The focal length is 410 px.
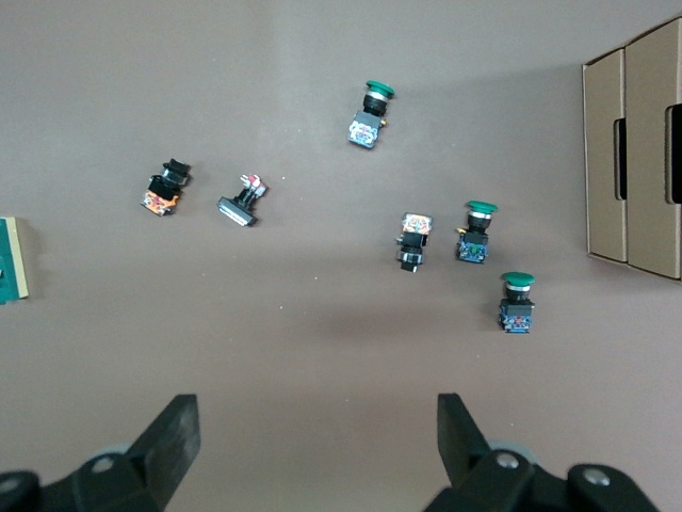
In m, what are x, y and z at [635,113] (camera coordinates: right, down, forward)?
(0.303, -0.149, 0.424)

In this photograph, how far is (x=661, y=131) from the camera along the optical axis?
1.280 feet

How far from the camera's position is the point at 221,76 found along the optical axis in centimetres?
54.3

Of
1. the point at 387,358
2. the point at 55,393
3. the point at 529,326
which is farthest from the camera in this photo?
the point at 55,393

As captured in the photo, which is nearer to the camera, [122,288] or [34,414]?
[122,288]

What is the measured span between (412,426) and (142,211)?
502 millimetres

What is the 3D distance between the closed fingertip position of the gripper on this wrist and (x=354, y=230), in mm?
415

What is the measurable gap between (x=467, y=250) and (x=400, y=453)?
0.326 m

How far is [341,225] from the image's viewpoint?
0.567 metres

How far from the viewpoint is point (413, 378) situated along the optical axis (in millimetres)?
598

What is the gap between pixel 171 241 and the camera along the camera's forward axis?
589 mm

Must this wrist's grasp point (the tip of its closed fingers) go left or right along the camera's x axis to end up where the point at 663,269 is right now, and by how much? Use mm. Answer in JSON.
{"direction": "right", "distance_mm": 330}

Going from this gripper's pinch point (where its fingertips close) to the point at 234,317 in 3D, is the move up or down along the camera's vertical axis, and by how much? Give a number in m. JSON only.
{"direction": "down", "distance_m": 0.027}

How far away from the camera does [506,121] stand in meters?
0.528

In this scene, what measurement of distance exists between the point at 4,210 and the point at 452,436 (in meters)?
0.720

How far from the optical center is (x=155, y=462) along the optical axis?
0.385ft

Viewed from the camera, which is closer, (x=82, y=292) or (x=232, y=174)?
(x=232, y=174)

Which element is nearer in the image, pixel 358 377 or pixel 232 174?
pixel 232 174

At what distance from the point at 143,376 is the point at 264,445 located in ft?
0.707

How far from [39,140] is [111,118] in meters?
0.112

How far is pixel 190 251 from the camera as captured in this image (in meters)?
0.589

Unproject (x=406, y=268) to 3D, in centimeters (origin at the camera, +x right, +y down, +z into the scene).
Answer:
(8.5, 1.4, 55.7)

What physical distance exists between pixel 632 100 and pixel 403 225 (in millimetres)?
281

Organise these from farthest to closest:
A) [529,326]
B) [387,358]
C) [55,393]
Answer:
[55,393] → [387,358] → [529,326]

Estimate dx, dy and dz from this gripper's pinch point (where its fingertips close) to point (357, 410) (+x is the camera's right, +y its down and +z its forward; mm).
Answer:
(31, 167, 450)

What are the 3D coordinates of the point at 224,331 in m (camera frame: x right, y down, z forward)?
(-0.176, 0.108, 0.607)

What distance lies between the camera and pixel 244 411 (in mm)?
627
